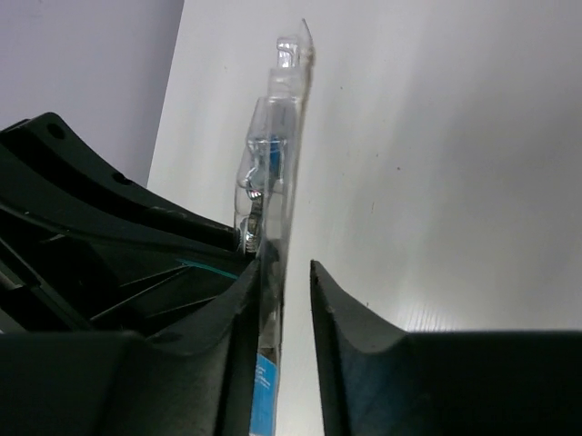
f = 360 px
Operator: From where this photo was taken, how far away is pixel [405, 160], in cm? Return JSON.
Robot: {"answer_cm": 34.3}
Operator: Camera distance of pixel [488, 70], in cm? Return JSON.
Robot: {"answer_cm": 29.9}
Operator: Pixel [537, 302] — depth, in cm? Return JSON.
Robot: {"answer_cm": 25.9}
Operator: Which would the camera see as farther away: pixel [45, 20] or pixel [127, 64]? Return JSON.
Robot: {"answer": "pixel [127, 64]"}
